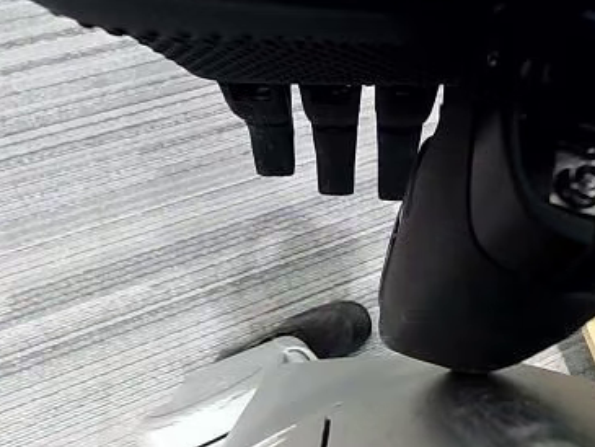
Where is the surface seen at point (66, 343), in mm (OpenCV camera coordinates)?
(-231, 120, 568)

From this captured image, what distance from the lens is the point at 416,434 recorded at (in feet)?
0.257

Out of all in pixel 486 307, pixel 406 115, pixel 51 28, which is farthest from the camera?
pixel 51 28

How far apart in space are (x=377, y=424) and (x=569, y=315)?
4.0 centimetres

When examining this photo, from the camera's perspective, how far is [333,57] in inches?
2.74

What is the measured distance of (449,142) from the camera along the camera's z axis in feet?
0.190

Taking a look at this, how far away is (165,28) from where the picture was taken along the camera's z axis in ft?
0.205

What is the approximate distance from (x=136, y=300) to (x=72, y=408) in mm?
121

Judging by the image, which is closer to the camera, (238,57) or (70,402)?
(238,57)

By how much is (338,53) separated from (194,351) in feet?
1.747

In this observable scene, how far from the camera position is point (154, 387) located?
0.565m

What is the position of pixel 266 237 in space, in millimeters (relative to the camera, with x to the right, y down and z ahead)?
(-32, 14, 566)

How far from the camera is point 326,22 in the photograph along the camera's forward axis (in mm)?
54

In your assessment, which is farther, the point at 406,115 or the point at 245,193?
the point at 245,193

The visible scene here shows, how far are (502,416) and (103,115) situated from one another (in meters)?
0.566

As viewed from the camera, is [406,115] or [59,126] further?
[59,126]

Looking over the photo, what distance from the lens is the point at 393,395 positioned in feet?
0.302

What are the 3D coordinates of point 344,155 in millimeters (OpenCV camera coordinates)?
(17, -23, 168)

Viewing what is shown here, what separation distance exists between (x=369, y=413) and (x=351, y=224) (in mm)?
481

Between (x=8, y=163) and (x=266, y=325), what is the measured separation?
0.314 metres

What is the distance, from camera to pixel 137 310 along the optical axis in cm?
56.6

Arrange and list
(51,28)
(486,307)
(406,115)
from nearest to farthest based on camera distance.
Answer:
(486,307) → (406,115) → (51,28)

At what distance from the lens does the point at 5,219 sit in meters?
0.567
